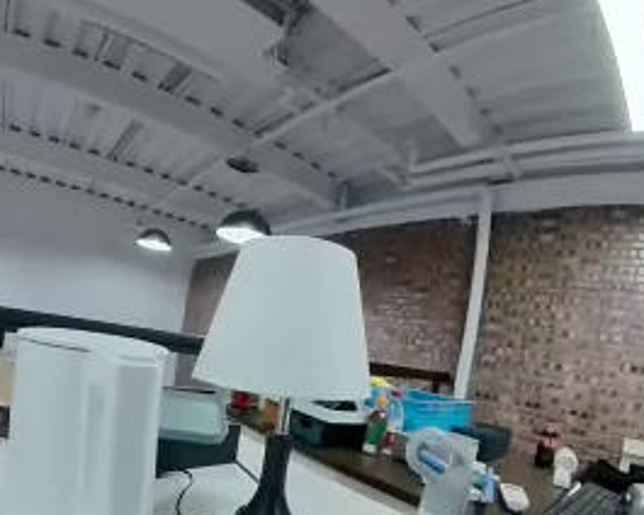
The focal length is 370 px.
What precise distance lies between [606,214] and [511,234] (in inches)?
29.19

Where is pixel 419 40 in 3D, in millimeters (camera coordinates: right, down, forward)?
(596, -1354, 2194)

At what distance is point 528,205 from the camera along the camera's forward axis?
2859 millimetres

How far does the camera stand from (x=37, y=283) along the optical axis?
13.550 feet

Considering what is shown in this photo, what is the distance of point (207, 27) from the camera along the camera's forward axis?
1.96m

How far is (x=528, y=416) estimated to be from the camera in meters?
2.32

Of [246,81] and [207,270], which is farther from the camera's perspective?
[207,270]

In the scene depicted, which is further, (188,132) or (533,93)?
(188,132)

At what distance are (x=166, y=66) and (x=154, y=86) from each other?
0.926 feet

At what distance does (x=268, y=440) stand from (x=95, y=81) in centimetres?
322.3

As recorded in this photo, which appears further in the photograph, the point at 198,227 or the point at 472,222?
the point at 198,227

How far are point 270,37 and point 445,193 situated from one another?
6.456 feet

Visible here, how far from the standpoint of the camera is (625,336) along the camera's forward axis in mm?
2086

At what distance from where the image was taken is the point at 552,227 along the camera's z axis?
8.803 feet

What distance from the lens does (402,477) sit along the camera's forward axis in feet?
2.29

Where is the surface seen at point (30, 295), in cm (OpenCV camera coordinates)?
(-386.1, 30.6, 405.1)

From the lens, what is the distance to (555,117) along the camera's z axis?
2.62 meters

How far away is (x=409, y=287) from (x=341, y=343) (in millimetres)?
3165

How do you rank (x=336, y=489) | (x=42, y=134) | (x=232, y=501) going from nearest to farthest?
(x=232, y=501)
(x=336, y=489)
(x=42, y=134)

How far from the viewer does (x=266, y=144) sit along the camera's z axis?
3.70 metres

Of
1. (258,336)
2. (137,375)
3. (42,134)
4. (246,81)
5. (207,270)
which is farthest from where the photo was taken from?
(207,270)

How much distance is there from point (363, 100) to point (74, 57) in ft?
7.48

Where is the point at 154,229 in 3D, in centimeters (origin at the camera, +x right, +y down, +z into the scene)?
(-229.1, -45.8, 485.3)
